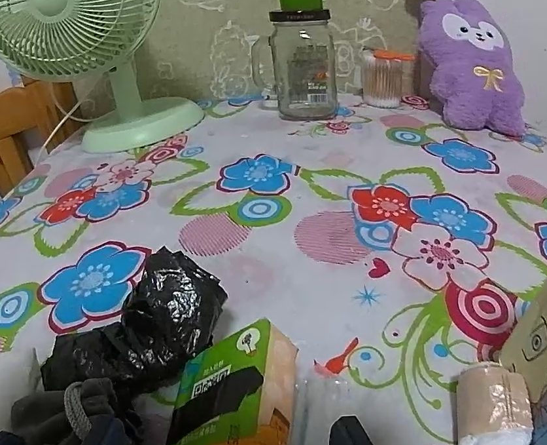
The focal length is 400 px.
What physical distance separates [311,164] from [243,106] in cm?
23.3

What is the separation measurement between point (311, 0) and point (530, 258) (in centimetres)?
35.7

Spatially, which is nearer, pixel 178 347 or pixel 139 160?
pixel 178 347

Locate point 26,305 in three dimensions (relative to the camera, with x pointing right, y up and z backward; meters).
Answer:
(-0.175, -0.052, -0.244)

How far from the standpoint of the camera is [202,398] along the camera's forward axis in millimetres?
136

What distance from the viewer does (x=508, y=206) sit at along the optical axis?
0.312 meters

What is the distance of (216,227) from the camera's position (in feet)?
0.990

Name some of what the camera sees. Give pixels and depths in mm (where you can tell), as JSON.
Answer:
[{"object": "glass jar", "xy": [300, 67]}, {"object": "beige roll", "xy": [492, 434], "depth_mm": 133}, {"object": "purple plush", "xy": [472, 59], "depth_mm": 446}, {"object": "green fan", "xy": [71, 2], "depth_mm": 335}, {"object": "pouch", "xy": [61, 401], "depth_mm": 137}]

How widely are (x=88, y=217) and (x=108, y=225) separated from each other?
0.111ft

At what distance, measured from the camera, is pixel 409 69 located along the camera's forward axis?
0.568 metres

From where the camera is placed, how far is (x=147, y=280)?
0.608 ft

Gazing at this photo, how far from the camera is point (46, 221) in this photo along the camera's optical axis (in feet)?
1.138

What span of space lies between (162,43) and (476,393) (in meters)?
0.614

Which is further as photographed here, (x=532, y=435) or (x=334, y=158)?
(x=334, y=158)

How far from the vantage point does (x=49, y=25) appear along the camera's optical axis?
1.133ft

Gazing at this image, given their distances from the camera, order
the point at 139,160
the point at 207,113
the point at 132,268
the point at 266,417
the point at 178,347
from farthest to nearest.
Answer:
1. the point at 207,113
2. the point at 139,160
3. the point at 132,268
4. the point at 178,347
5. the point at 266,417

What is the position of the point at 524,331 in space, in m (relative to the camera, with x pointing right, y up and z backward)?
(0.112, -0.040, -0.149)

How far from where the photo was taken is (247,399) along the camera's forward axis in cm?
12.5
